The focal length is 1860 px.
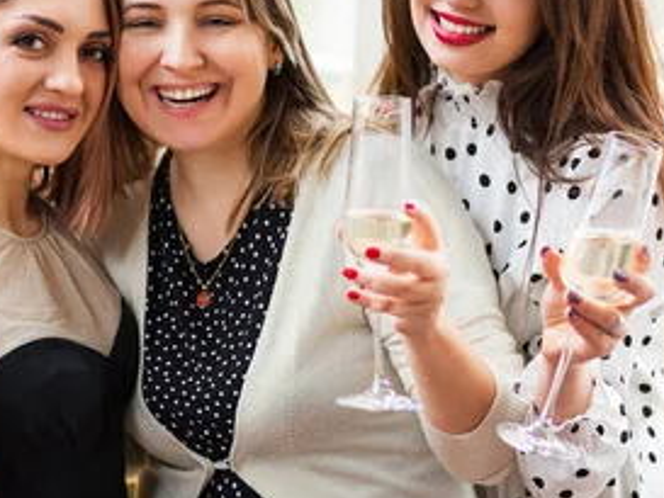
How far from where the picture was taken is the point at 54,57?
6.90ft

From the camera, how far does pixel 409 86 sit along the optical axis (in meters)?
2.37

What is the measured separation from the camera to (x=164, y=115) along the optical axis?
216cm

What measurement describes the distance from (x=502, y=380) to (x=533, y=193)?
10.1 inches

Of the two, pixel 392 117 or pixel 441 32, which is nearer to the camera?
pixel 392 117

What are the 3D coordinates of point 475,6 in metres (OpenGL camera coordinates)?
(0.17, 0.28, -2.16)

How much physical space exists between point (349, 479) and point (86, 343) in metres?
0.34

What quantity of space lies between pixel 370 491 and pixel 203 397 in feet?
0.73

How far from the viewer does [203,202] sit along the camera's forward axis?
225 centimetres

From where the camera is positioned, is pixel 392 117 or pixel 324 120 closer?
pixel 392 117

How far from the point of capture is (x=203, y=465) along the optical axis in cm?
217

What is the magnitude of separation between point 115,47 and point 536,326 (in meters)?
0.59

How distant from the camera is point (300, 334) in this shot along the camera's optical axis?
2.12 metres

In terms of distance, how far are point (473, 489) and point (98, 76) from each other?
25.8 inches

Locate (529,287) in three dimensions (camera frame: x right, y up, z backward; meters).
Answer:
(0.22, -0.04, -2.15)

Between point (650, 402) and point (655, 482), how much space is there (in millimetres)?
93

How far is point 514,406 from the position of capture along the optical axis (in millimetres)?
2010

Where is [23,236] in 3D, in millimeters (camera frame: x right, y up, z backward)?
(-369, 14, -2208)

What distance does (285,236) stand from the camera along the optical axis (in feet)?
7.14

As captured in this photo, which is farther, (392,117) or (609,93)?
(609,93)

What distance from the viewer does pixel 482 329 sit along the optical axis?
207 cm
